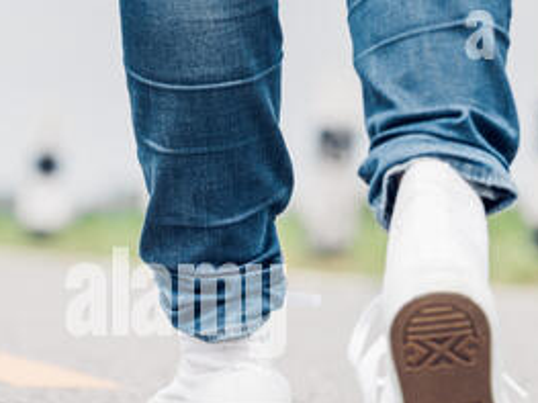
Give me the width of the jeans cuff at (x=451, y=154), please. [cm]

11.6 centimetres

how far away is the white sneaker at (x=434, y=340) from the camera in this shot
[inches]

65.0 inches

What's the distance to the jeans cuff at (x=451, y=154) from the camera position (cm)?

172.2 centimetres

